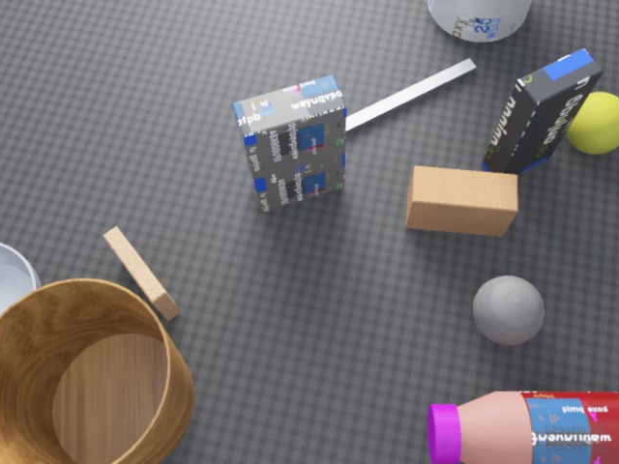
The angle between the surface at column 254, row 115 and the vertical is 90°.
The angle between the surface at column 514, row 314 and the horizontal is 24°.
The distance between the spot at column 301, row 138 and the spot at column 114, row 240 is 12.3 cm.
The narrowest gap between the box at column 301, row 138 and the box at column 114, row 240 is 7.9 cm.
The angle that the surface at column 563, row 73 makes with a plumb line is 90°.
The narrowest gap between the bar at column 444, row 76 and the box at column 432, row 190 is 5.9 cm.
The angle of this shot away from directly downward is 23°.
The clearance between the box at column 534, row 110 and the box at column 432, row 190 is 1.2 cm.
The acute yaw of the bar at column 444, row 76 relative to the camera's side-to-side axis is 29°.
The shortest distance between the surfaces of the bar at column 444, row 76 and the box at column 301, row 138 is 1.0 cm.
